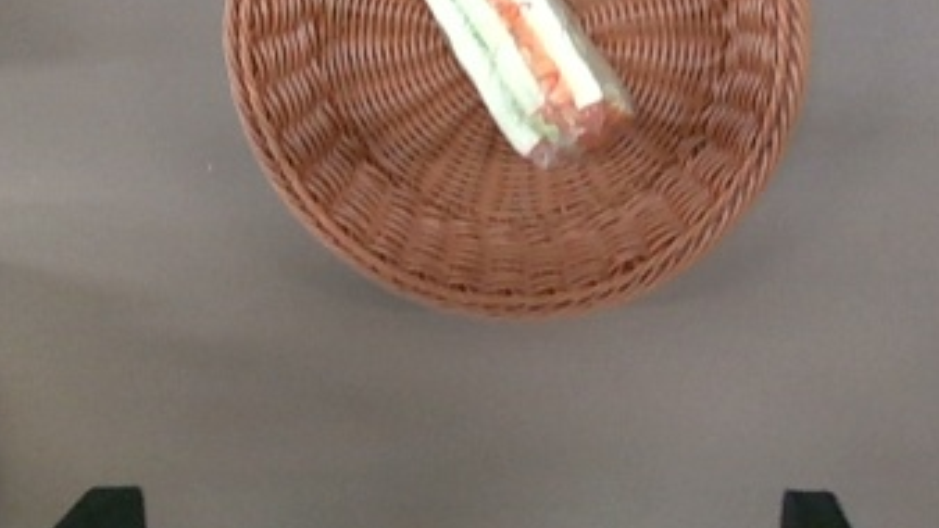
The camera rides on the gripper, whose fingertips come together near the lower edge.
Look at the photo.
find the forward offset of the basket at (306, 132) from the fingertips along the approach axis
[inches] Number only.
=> 16.5
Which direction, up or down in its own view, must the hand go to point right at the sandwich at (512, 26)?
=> up
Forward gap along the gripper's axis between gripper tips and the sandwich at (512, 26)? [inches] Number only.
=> 13.6
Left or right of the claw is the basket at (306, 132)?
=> left
